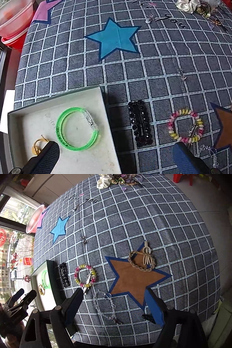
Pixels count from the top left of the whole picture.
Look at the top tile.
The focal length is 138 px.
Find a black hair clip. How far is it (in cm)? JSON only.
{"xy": [141, 126], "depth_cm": 23.6}
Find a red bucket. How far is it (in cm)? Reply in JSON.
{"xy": [18, 41], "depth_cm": 71.0}
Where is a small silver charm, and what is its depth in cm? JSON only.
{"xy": [181, 74], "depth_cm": 25.8}
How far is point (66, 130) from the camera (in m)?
0.24
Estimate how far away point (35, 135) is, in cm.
24.4
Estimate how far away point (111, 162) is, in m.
0.22
